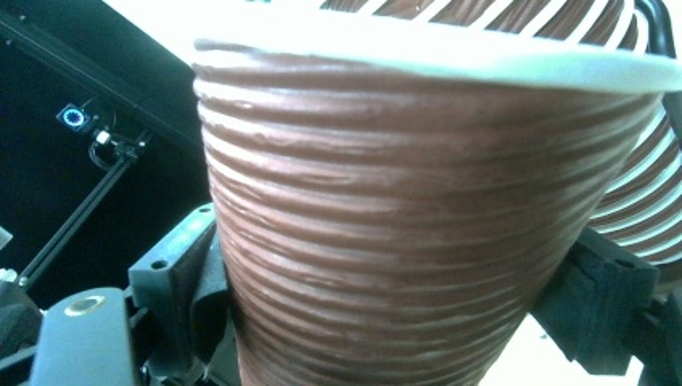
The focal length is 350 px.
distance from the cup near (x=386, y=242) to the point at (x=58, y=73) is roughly 1.54 m
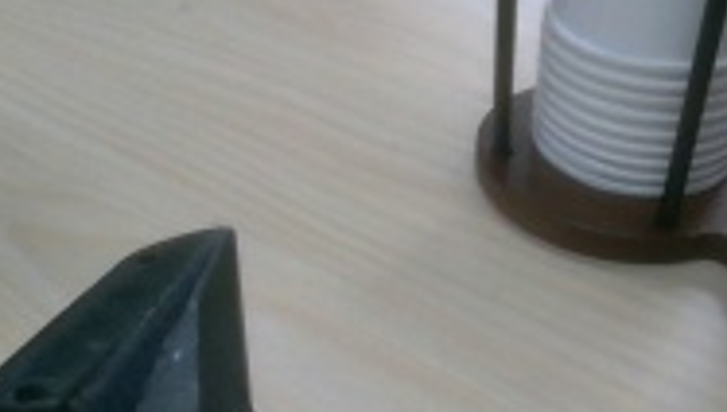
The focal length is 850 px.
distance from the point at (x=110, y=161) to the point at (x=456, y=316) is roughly 0.15 m
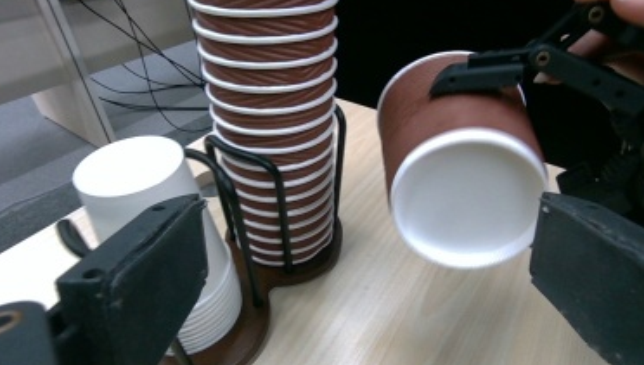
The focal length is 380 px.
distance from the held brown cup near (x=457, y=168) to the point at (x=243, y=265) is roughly 0.22 m
